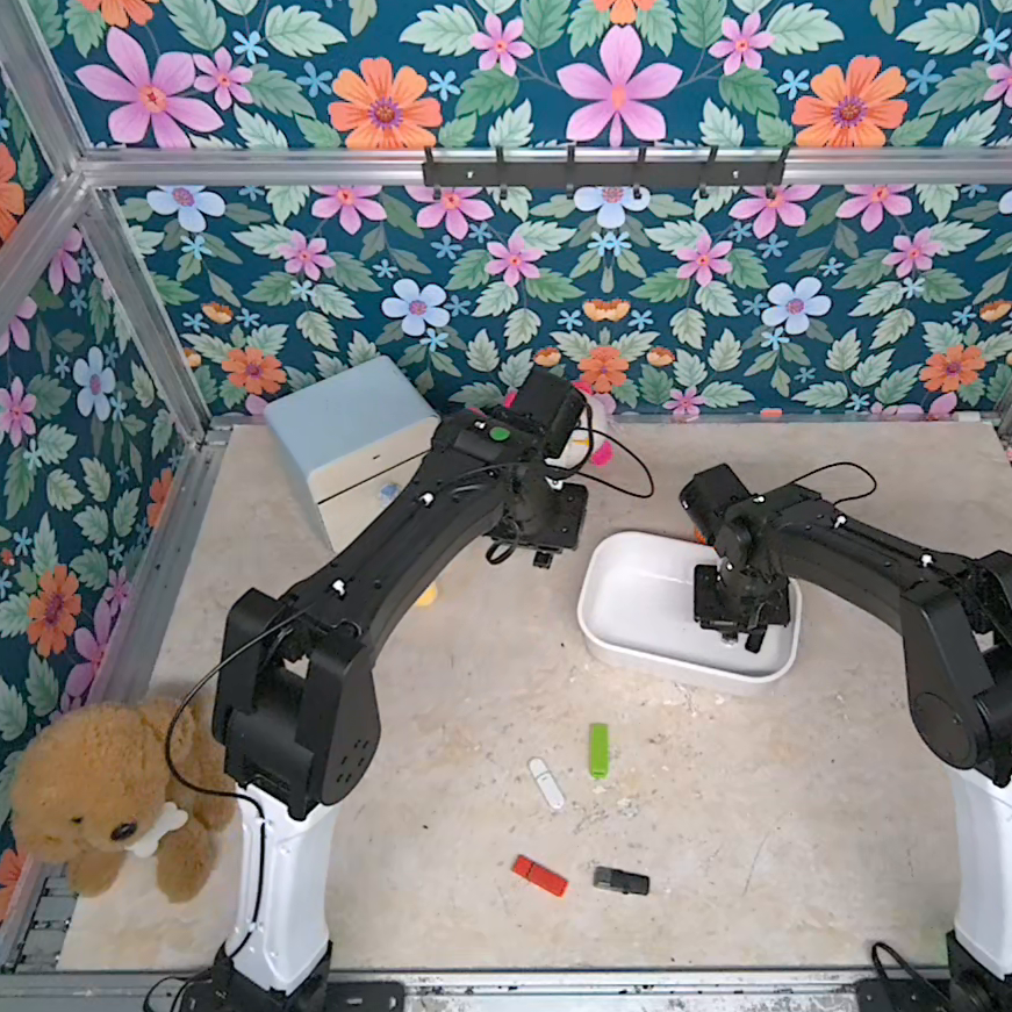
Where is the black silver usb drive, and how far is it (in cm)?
(611, 878), 83.1 cm
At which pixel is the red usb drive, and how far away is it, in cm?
(547, 880), 83.1 cm
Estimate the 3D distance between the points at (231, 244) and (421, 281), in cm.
23.2
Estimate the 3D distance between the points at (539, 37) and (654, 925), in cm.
88.1
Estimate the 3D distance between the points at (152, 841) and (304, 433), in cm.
46.1
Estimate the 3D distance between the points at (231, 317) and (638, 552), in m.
0.626
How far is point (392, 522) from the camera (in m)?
0.590
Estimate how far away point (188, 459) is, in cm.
124.6
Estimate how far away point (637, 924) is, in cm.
81.4
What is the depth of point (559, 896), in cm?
82.4
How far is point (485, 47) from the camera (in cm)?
86.7
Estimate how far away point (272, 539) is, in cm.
111.6
